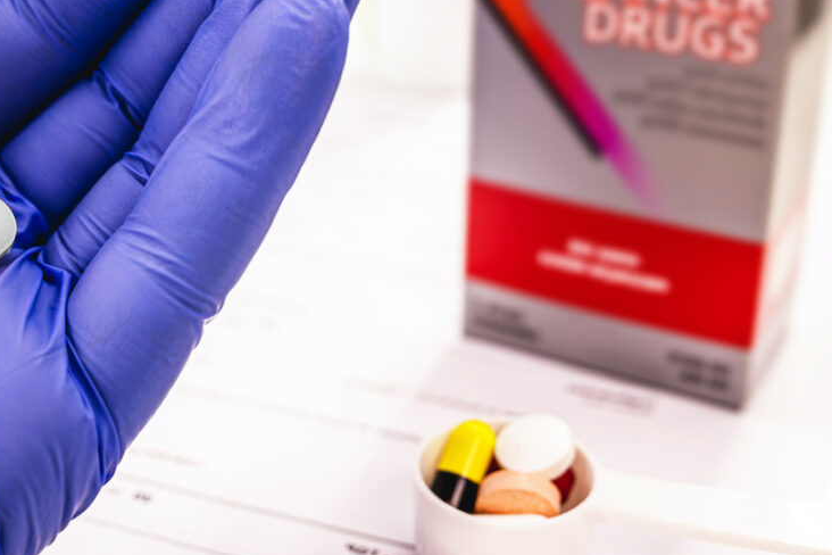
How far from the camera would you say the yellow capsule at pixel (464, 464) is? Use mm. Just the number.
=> 425
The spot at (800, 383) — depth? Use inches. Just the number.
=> 19.8
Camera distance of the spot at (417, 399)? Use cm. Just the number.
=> 49.8
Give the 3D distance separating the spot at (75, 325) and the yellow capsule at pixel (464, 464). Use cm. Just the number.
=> 9.3
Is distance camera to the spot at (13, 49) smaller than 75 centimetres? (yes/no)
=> Yes
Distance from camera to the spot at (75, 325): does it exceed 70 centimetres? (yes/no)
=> No
